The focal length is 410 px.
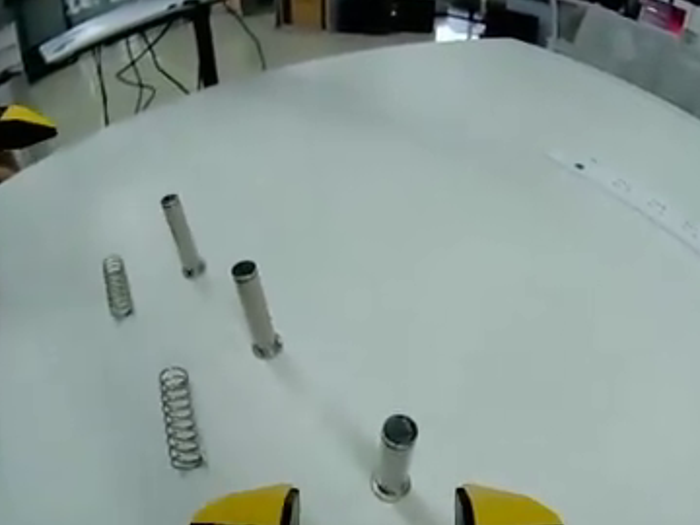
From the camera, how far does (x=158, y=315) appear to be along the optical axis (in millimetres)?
236

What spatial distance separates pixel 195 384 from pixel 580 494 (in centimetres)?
20.0

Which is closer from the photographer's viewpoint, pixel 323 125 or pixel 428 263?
pixel 428 263

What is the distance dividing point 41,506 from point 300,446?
0.147m

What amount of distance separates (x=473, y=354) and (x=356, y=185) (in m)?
0.180

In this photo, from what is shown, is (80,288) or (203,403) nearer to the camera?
(203,403)

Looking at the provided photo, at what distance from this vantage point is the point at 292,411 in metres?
0.188

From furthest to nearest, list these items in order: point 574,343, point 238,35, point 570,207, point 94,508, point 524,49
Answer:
point 238,35 → point 524,49 → point 570,207 → point 574,343 → point 94,508

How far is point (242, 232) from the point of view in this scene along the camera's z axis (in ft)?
0.966

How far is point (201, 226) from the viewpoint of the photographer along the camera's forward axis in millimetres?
303

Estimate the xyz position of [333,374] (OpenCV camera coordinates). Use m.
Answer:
(-0.008, 0.056, 0.203)

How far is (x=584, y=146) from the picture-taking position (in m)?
0.420

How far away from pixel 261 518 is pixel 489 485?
4.62 inches

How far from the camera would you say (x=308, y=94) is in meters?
0.521

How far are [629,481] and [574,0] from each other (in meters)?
2.820

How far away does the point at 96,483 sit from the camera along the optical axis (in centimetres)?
15.4

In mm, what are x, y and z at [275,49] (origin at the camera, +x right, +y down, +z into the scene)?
(-788, -2267, 3914)

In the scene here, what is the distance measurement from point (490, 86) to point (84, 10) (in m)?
5.695

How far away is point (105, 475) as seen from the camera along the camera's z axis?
0.517ft

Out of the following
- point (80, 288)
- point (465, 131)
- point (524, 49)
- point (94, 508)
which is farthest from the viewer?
point (524, 49)

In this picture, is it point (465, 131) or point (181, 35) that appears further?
point (181, 35)

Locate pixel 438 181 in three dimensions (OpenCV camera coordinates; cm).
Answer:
(7.4, -6.9, 34.1)

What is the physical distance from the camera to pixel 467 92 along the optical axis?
0.531 metres
